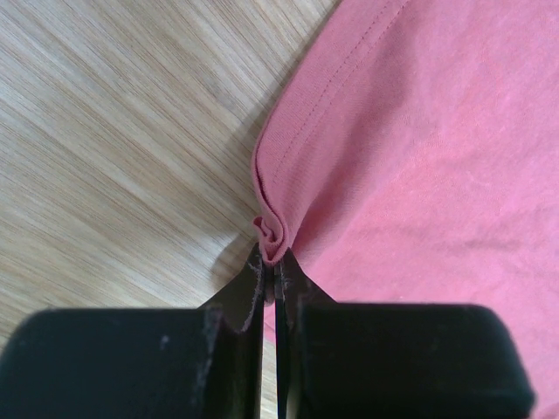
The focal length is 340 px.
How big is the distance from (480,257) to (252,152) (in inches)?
6.48

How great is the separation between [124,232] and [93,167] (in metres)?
0.029

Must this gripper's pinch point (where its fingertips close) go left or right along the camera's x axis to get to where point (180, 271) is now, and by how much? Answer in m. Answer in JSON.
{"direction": "left", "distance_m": 0.042}

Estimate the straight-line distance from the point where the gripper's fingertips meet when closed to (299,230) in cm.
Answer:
2.3

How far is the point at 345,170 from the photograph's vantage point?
16.1cm

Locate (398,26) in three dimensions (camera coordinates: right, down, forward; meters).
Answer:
(0.050, -0.077, 0.142)

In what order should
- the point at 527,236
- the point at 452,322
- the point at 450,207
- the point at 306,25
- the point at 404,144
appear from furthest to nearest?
the point at 527,236, the point at 450,207, the point at 404,144, the point at 306,25, the point at 452,322

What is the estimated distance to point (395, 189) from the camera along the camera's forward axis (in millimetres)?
175

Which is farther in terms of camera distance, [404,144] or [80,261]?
[404,144]

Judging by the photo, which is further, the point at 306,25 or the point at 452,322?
the point at 306,25

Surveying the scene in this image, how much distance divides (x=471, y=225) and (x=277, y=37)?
0.154 metres

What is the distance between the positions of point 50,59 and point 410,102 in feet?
0.464

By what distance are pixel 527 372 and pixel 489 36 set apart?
0.563 ft

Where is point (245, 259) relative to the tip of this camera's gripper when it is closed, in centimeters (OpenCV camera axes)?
(-1.3, 0.5, 1.5)

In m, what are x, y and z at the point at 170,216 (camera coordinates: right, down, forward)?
(-0.046, 0.002, 0.145)

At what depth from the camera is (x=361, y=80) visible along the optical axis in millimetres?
149

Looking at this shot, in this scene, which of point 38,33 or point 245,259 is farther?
point 245,259

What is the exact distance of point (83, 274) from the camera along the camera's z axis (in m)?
0.144

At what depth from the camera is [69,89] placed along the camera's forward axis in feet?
0.381

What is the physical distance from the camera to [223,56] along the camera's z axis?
126 mm

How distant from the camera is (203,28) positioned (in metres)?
0.121

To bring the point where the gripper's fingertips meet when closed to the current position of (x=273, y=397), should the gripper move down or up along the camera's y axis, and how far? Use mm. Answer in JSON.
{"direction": "down", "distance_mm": 97}

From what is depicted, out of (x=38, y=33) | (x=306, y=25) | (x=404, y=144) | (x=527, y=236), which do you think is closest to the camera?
(x=38, y=33)

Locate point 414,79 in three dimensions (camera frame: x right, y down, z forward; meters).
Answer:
(0.060, -0.059, 0.151)

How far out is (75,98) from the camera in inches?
4.64

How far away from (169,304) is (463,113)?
0.561ft

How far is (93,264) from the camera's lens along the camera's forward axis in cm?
14.4
